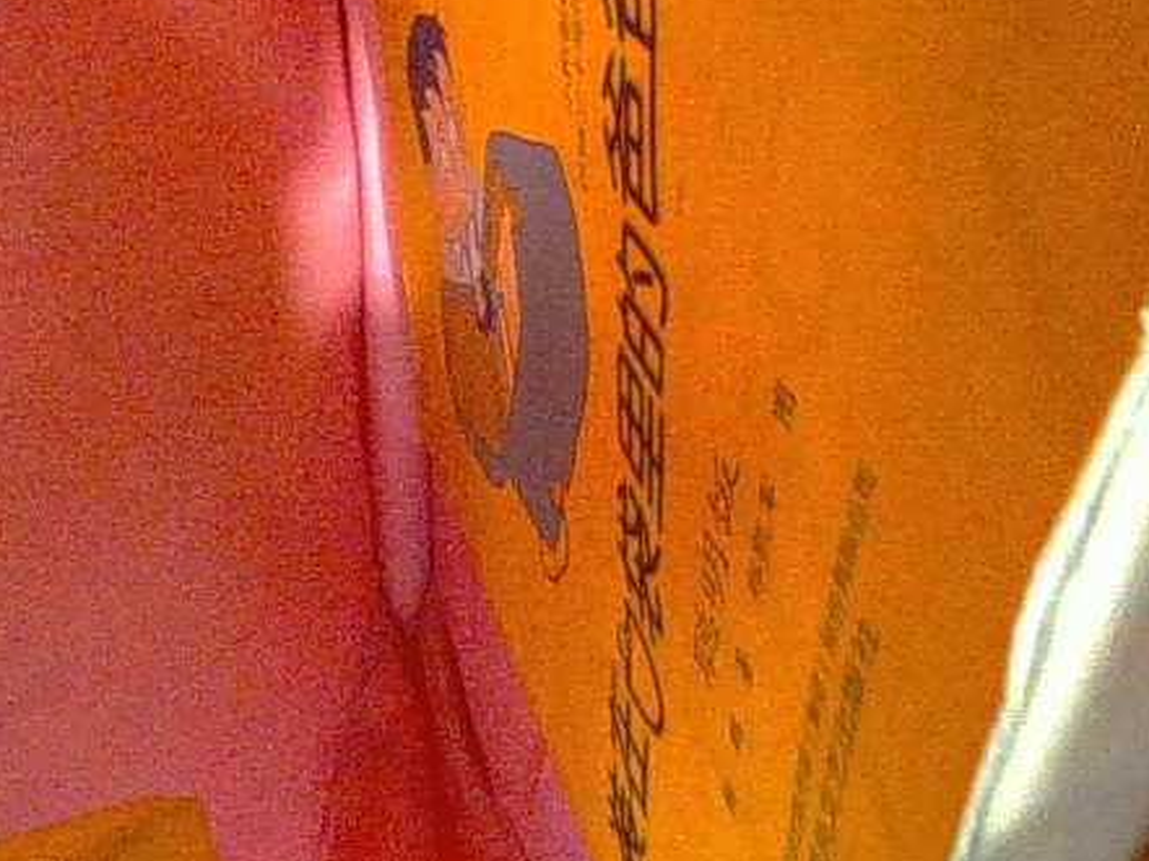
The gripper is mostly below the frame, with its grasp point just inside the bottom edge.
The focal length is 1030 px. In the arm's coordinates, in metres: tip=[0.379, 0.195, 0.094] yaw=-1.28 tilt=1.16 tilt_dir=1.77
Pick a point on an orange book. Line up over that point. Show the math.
Orange book: at (856, 355)
Spot straight below the gripper: (760, 792)
Gap right in the image ~ 0.009 m
Gap up in the image ~ 0.045 m
Image right, in the arm's axes = (cos(yaw), sin(yaw)) = (cos(-1.28), sin(-1.28)) = (0.287, -0.958)
Image up, in the arm's axes = (-sin(yaw), cos(yaw)) = (0.958, 0.287)
Move = gap right * image right + gap up * image up = 0.009 * (0.287, -0.958) + 0.045 * (0.958, 0.287) = (0.046, 0.004) m
Goal = tip + move = (0.379, 0.195) + (0.046, 0.004) = (0.425, 0.199) m
Length of the move = sqrt(0.046**2 + 0.004**2) = 0.046 m
Lined up before the move (within 0.02 m)? 0.046 >= 0.02, so no
